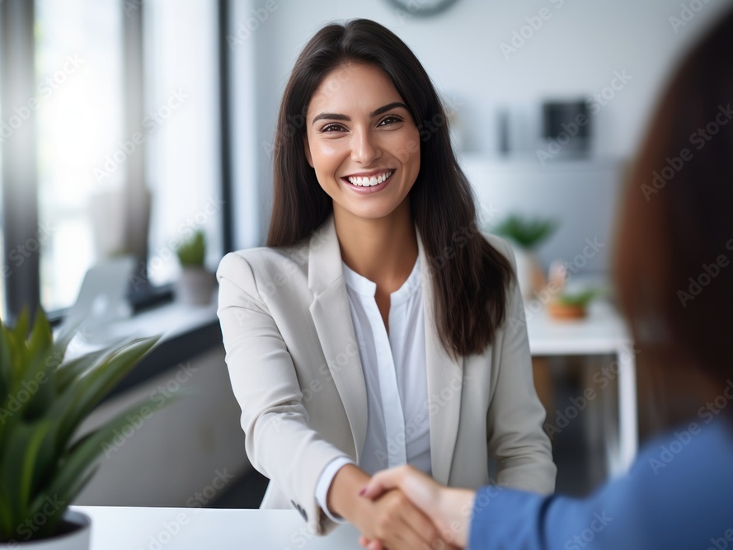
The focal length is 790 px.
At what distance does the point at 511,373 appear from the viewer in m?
1.46

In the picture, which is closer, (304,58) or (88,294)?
(304,58)

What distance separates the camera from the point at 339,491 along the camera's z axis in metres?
1.09

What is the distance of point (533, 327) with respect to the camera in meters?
3.12

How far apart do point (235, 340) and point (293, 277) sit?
0.57 feet

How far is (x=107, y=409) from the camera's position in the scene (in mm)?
2404

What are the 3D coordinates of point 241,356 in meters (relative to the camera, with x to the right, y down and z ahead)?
(-0.21, 0.14, 1.33)

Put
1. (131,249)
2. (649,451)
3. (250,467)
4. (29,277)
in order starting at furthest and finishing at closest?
(250,467)
(131,249)
(29,277)
(649,451)

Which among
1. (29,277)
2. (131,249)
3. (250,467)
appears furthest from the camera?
(250,467)

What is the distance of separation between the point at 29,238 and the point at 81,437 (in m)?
1.70

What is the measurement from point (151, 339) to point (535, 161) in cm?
420

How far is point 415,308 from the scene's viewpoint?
4.94 feet

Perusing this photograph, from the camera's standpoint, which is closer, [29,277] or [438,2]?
[29,277]

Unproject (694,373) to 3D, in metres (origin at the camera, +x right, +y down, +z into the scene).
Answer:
(0.28, 0.09, 0.69)

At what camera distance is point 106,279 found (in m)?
2.53

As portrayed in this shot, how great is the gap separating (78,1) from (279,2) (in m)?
2.03

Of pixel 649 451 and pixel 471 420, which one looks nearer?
pixel 649 451

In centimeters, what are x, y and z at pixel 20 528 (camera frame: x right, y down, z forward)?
(-36, 26, 82)

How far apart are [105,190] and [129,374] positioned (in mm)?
849

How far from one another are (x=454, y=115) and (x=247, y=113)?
129 centimetres

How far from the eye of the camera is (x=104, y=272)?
8.41 ft

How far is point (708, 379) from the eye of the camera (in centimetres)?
68

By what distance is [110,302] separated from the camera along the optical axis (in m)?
2.48
